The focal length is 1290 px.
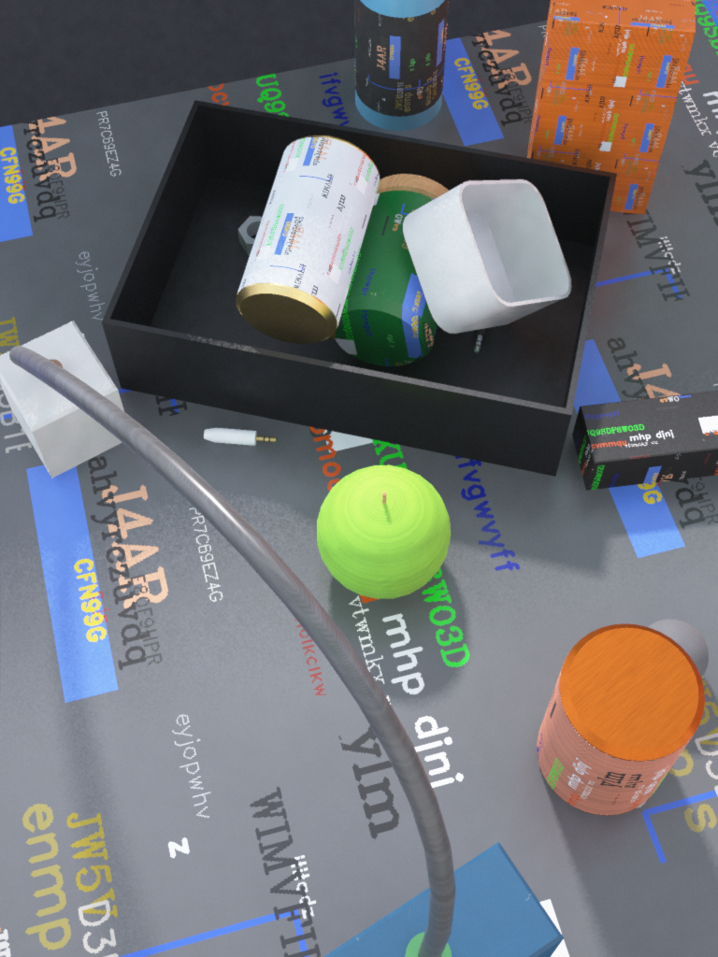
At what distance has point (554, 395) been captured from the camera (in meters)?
0.875

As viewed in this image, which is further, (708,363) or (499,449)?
(708,363)

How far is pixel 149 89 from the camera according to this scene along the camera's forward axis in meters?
1.227

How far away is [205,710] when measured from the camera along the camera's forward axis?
76.9 cm

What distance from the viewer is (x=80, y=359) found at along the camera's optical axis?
820mm

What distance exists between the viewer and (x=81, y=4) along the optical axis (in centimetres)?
112.7

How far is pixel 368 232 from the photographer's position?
860 mm

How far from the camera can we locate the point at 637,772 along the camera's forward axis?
66.2 cm

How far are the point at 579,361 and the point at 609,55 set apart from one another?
204mm

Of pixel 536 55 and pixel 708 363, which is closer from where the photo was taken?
pixel 708 363

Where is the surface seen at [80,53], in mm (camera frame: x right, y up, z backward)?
(-252, 385, -1171)

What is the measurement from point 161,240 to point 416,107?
0.234m

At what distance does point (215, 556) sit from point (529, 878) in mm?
273

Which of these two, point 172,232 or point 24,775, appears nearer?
point 24,775

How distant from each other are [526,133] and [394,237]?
213mm

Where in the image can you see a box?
(611,88)

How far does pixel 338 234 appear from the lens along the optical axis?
31.75 inches

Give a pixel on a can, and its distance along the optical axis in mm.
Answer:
[619,718], 651 mm

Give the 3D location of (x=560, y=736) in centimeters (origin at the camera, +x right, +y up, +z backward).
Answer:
(10.6, -13.6, -68.2)
